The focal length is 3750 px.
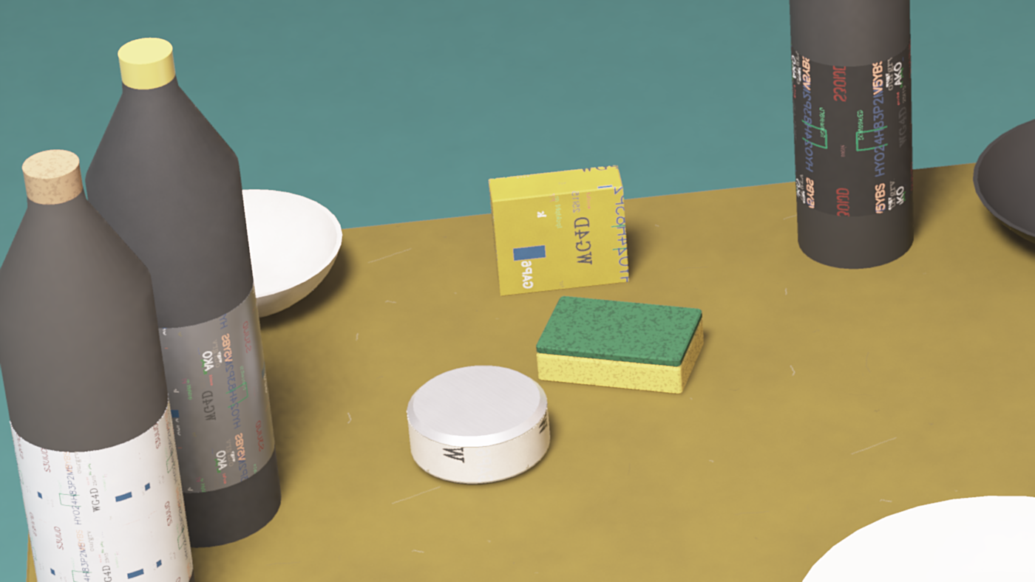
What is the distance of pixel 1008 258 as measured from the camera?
2427 mm

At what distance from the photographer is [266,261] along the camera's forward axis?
2480 millimetres

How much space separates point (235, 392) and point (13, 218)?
1.63m

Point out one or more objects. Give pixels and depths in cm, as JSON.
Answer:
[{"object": "can", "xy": [478, 425], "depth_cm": 224.5}, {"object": "bottle", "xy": [196, 290], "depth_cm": 212.7}]

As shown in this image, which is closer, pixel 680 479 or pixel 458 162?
pixel 680 479

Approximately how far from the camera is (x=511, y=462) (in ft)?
7.37

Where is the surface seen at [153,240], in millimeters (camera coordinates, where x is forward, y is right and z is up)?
(2105, -204, 28)

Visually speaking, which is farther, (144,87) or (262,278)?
(262,278)

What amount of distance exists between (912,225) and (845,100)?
12.4 centimetres

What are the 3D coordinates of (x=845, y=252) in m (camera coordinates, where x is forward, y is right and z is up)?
(2.424, 0.212, 0.025)

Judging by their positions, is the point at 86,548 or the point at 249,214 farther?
the point at 249,214

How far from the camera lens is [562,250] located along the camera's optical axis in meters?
2.42

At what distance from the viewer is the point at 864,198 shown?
2.40 meters

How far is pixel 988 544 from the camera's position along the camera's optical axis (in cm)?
215.0

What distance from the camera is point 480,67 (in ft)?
12.98

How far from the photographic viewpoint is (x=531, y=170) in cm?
376.8

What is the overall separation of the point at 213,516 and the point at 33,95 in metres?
1.83

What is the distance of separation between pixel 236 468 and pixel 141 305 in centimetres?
20.9
